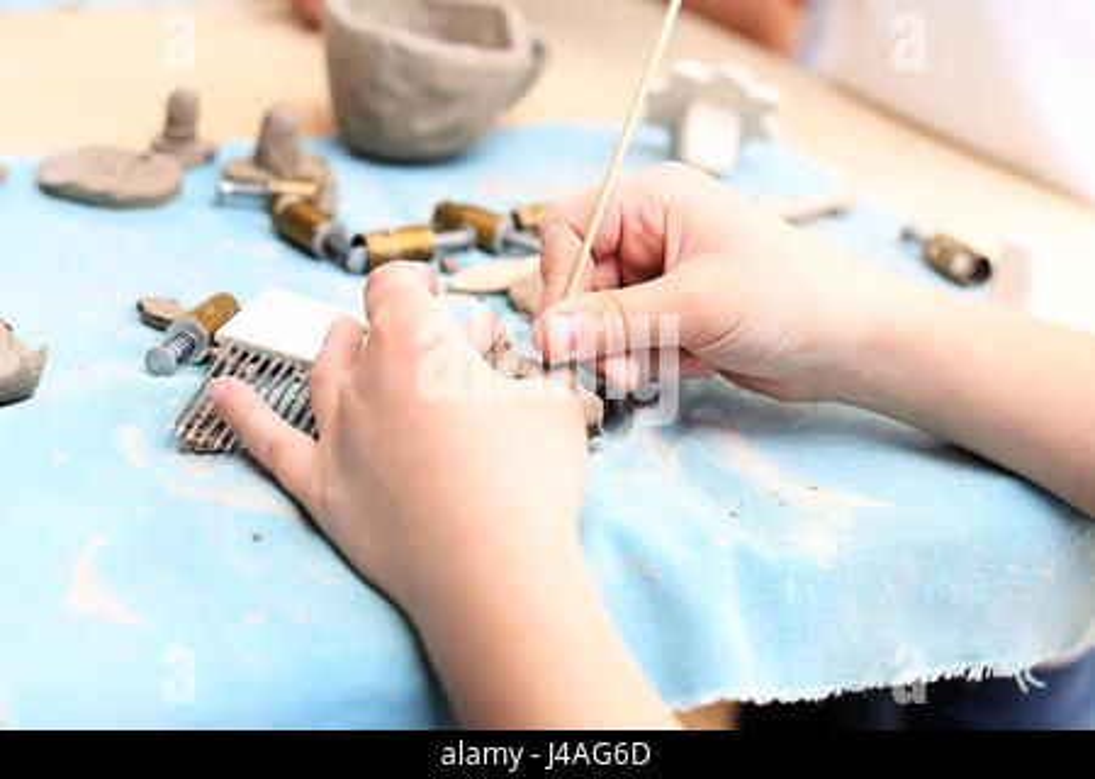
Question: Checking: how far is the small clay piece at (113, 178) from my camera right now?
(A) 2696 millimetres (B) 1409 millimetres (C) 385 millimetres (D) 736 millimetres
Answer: (D) 736 millimetres

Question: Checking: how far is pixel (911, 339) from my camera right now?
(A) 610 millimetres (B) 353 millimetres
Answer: (A) 610 millimetres

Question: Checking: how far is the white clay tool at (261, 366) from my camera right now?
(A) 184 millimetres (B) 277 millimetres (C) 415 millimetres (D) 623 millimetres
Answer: (D) 623 millimetres

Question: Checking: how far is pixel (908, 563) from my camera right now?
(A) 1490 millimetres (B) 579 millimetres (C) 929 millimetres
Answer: (B) 579 millimetres

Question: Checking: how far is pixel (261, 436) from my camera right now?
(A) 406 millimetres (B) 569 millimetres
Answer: (B) 569 millimetres

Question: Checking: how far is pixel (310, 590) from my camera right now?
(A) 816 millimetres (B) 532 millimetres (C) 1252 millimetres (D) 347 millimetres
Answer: (B) 532 millimetres

